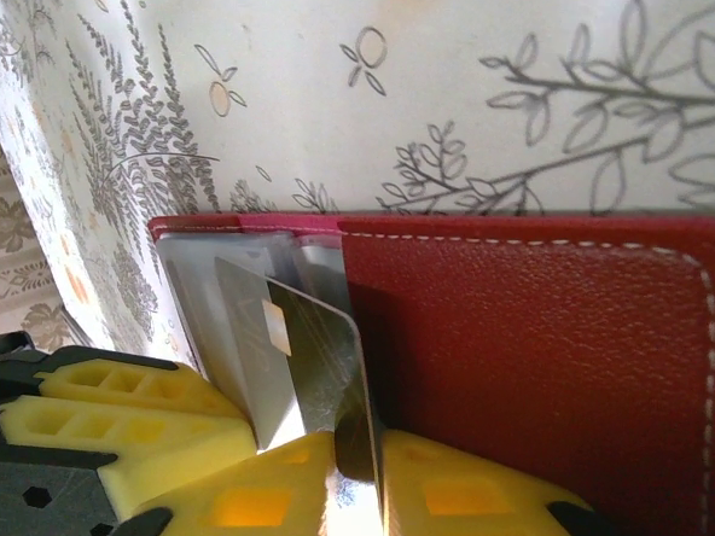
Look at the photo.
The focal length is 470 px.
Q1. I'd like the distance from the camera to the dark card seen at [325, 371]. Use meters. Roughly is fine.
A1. 0.09 m

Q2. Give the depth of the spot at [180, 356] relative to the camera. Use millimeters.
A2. 220 mm

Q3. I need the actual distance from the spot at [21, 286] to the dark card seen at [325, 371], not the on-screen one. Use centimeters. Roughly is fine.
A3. 63 cm

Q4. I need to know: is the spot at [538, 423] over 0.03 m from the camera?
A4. yep

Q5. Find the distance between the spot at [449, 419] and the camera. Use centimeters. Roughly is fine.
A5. 8 cm

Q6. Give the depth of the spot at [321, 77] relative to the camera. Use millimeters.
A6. 81 mm

